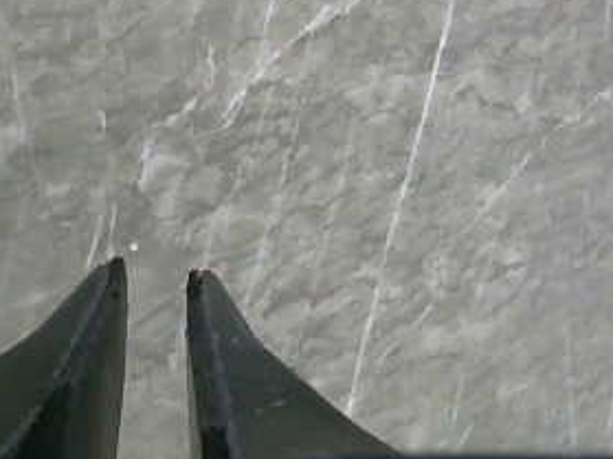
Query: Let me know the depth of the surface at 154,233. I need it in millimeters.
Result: around 370 mm
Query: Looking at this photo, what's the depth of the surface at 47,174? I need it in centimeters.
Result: around 33.7 cm
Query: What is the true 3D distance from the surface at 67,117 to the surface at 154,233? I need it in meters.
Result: around 0.065 m
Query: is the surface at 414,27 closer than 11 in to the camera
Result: no
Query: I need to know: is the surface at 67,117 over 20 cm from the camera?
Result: yes
